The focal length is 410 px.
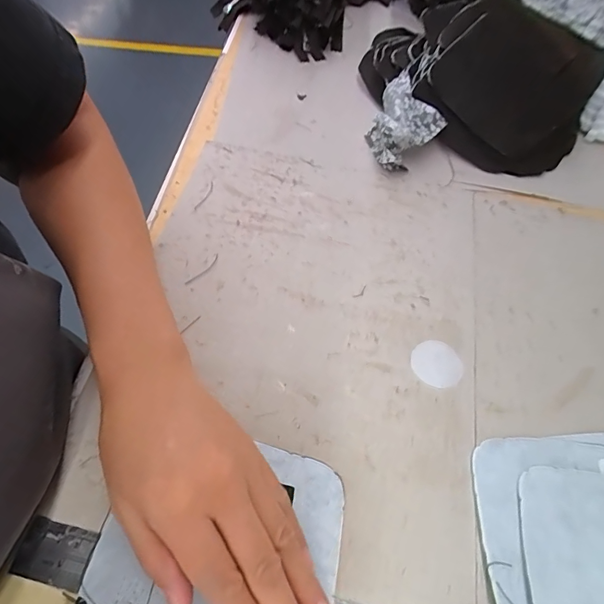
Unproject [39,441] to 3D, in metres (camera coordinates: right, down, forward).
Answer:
(-0.139, 0.074, 0.214)

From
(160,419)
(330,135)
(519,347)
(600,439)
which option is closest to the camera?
(160,419)

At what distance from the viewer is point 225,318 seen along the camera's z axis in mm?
319

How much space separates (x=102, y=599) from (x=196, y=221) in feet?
0.916

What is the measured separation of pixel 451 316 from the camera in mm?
334

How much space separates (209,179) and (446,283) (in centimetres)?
24.0

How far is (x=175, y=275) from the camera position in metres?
0.334

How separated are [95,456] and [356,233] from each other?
270mm

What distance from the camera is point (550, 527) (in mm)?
243

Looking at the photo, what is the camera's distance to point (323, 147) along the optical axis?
44.4 centimetres

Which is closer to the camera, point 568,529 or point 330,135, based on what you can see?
point 568,529

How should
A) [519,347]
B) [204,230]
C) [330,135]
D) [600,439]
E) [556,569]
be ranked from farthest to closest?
[330,135] > [204,230] > [519,347] > [600,439] > [556,569]

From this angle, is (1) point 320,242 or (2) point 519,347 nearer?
(2) point 519,347

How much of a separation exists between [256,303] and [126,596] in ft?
0.668

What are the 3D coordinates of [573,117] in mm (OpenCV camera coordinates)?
(275, -186, 432)

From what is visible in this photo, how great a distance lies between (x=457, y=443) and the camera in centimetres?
27.8

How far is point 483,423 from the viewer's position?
287 mm

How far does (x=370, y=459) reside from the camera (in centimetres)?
26.9

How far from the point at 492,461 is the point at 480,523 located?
0.040 m

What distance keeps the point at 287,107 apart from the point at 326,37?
0.445 feet

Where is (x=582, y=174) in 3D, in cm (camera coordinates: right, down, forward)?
(29.2, -13.2, 44.1)

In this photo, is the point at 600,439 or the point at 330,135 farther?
the point at 330,135

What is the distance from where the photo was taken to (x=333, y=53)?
21.54 inches
